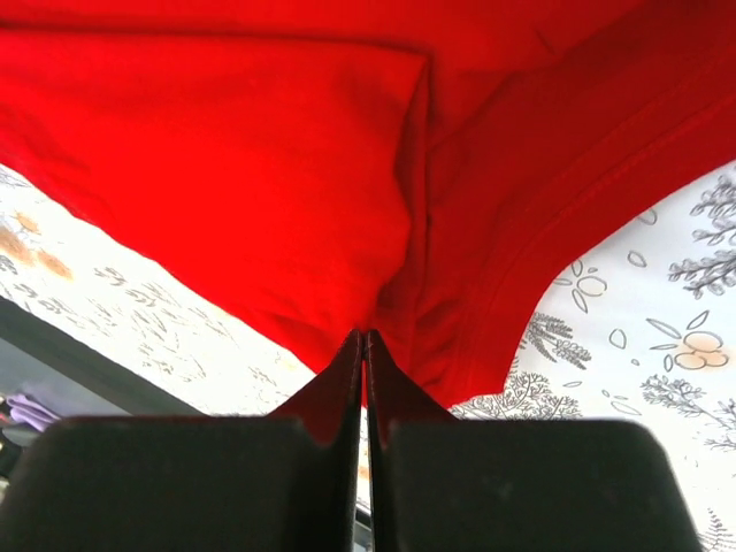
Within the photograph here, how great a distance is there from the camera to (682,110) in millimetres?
97

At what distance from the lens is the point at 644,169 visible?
0.108m

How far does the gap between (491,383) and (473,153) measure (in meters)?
0.102

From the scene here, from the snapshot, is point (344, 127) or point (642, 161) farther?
point (344, 127)

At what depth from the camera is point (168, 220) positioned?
18.4 centimetres

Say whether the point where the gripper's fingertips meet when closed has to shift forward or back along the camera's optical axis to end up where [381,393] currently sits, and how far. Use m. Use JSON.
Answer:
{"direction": "back", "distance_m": 0.059}

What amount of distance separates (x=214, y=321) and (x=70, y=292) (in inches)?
5.53

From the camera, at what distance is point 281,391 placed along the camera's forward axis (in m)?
0.287

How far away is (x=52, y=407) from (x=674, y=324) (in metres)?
0.805

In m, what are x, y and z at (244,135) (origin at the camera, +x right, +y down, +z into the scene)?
(-0.040, -0.047, 0.144)

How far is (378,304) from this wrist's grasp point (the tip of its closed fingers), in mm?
22

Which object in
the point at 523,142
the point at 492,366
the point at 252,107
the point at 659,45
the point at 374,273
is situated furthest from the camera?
the point at 492,366

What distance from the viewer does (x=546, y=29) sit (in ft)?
0.306

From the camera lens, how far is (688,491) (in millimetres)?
188

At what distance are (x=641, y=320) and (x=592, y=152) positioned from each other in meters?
0.060

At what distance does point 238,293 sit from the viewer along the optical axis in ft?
0.636

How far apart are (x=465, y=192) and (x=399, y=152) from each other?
0.073 ft

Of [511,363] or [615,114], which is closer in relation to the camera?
[615,114]

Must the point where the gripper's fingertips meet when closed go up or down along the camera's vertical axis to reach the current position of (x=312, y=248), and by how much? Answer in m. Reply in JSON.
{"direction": "up", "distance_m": 0.031}

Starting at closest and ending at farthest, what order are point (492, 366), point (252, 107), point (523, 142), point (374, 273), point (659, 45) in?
1. point (659, 45)
2. point (523, 142)
3. point (252, 107)
4. point (374, 273)
5. point (492, 366)

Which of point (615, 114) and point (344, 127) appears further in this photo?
point (344, 127)

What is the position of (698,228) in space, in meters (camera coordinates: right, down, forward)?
(0.084, -0.013, 0.114)

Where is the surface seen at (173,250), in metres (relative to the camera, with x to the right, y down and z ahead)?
(-0.084, -0.013, 0.194)

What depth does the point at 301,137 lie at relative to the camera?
135mm

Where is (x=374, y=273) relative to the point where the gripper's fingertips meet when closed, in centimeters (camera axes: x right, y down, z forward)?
(0.3, -2.2, 0.8)

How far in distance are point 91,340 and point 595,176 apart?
399mm

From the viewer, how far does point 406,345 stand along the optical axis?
0.586 ft
